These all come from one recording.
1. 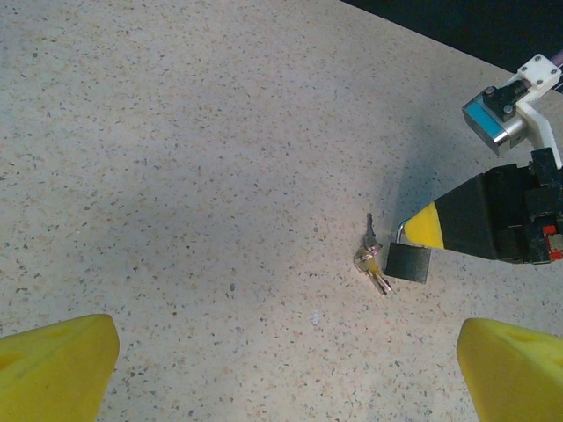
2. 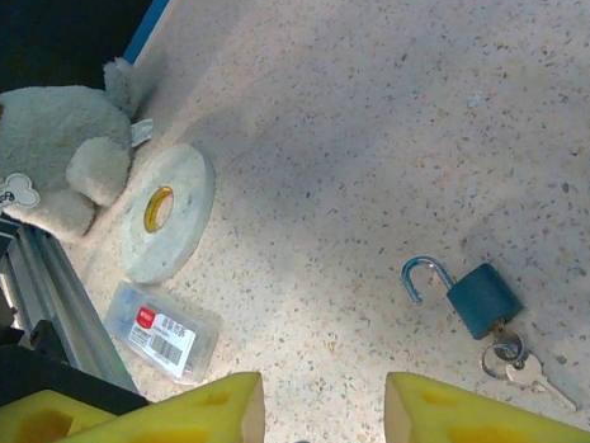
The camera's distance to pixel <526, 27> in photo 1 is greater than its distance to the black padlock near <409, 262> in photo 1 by 21 cm.
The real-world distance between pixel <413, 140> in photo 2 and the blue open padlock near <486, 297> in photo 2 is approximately 11 cm.
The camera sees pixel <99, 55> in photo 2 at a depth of 65 cm.
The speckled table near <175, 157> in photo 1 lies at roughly 27 cm from the camera.
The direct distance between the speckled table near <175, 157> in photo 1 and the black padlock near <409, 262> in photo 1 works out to 20 cm.
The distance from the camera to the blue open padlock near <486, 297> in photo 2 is 21 cm.
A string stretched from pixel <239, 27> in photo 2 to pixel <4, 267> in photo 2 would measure 46 cm.
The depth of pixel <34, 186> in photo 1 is 22 cm.
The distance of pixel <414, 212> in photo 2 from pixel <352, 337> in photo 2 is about 7 cm.
